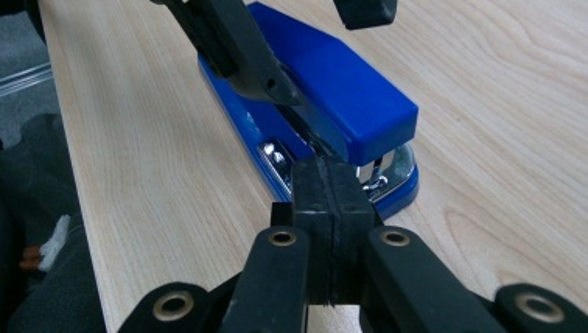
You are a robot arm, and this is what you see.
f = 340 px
Q1. Give me the range from the camera to the surface at (448, 227).
A1. 133 millimeters

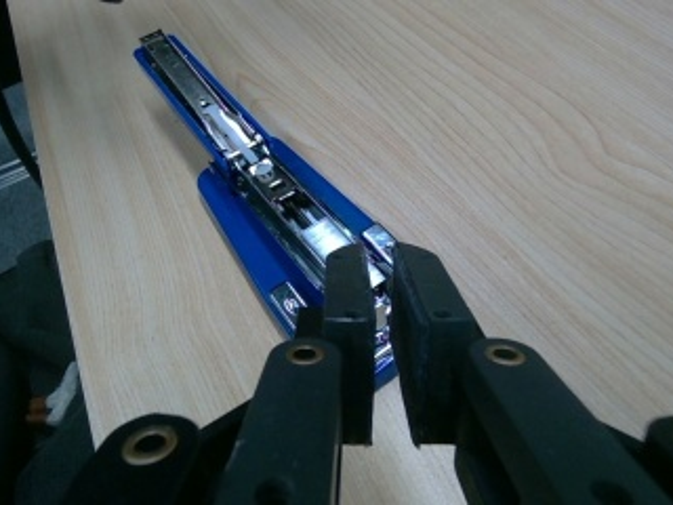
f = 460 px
Q2. Give me the range from the camera to the surface at (453, 301).
A2. 78 millimeters

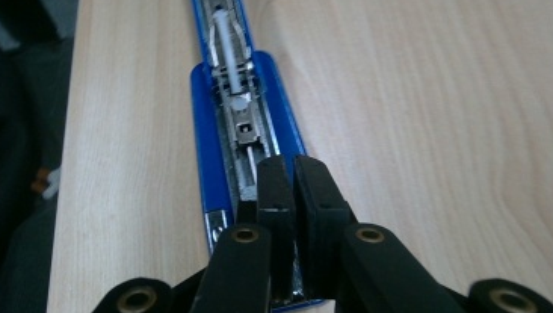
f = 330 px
Q3. Give me the range from the camera to the stapler at (212, 145).
A3. 164 millimeters

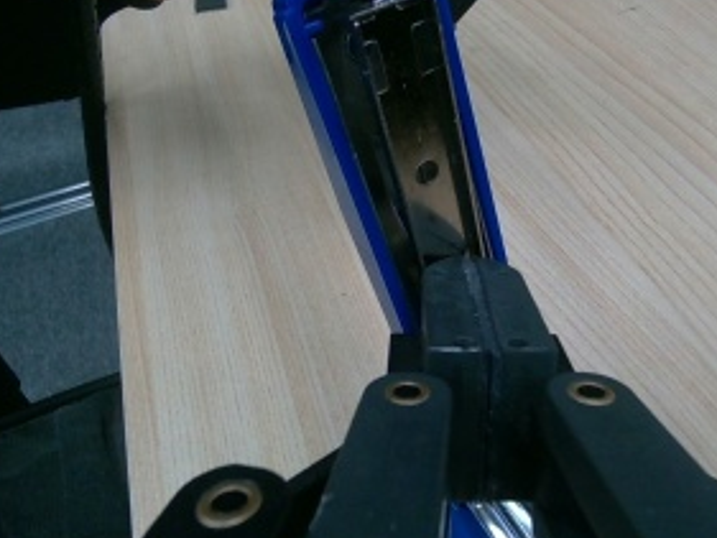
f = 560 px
Q4. Give me the range from the camera to the surface at (151, 462).
A4. 176 millimeters

